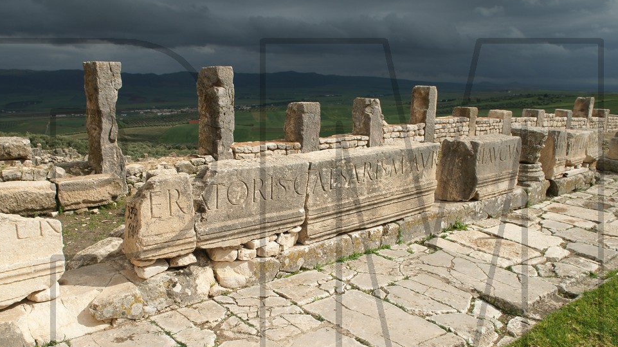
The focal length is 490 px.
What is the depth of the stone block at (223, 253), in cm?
392.2
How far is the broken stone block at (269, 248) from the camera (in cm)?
449.5
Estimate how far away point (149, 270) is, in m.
3.504
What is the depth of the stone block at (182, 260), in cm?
371.1
